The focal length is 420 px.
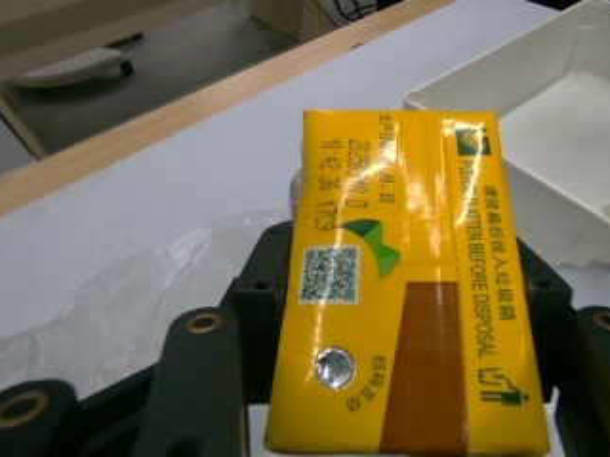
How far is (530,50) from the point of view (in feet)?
1.317

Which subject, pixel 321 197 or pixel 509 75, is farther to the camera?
pixel 509 75

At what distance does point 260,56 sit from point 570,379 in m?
1.915

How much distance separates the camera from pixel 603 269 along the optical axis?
0.295 m

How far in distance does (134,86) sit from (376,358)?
191.3cm

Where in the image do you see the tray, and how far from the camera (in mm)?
(584, 219), 245 mm

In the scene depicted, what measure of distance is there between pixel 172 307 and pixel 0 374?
0.090 meters

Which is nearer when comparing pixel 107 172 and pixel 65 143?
pixel 107 172

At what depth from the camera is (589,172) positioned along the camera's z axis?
0.360 metres

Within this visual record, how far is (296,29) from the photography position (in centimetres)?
182.5

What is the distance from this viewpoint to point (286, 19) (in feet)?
6.052

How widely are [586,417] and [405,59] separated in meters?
0.533

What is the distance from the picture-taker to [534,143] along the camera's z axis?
1.289 ft

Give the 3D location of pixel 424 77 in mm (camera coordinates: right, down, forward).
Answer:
(146, -185, 493)

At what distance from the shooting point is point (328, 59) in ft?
1.892

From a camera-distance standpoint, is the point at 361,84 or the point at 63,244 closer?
the point at 63,244

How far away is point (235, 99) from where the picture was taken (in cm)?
53.2

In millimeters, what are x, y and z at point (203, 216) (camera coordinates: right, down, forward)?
(-92, -11, 386)
